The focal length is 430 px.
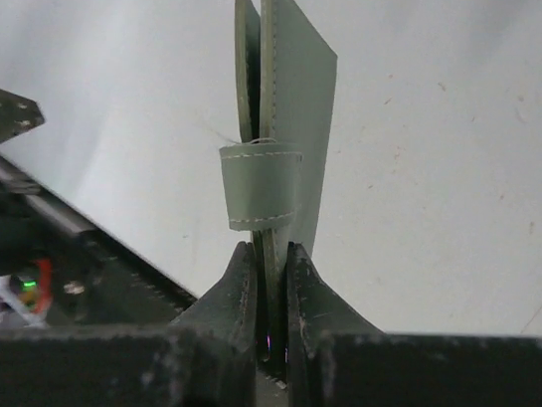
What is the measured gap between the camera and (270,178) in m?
0.108

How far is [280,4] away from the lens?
11.3cm

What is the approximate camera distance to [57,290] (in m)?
0.443

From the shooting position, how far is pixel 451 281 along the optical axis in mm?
296

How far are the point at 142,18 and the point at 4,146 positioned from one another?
224 mm

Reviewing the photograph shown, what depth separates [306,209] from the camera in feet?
0.493

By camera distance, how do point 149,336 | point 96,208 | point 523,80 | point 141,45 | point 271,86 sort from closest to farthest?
point 149,336 → point 271,86 → point 523,80 → point 141,45 → point 96,208

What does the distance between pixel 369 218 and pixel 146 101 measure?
22.6 cm

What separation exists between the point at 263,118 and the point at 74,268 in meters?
0.385

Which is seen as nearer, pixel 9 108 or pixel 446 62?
pixel 9 108

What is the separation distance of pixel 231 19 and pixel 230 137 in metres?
0.097

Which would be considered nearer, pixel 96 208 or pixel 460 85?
pixel 460 85

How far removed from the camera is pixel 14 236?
0.419 meters

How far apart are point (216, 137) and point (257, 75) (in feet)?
0.837

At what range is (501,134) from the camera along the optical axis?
0.911 ft

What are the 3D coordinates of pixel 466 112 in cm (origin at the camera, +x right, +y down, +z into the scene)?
(13.2, -6.1, 28.5)

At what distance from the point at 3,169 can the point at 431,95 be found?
0.444 meters

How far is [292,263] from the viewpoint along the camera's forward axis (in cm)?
12.0

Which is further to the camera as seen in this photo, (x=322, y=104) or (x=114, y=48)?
(x=114, y=48)

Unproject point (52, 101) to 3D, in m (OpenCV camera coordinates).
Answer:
(-0.225, -0.105, 0.439)

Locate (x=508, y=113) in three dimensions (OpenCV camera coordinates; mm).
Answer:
(155, -58, 275)

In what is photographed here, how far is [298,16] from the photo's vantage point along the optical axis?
0.416 ft

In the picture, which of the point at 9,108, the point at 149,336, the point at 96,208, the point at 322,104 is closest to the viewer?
the point at 149,336
